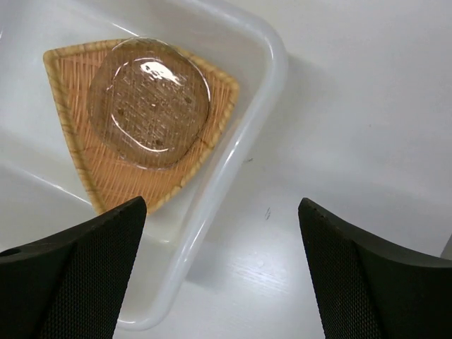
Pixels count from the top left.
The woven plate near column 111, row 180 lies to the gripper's left.
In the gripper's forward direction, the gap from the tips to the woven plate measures 12 centimetres.
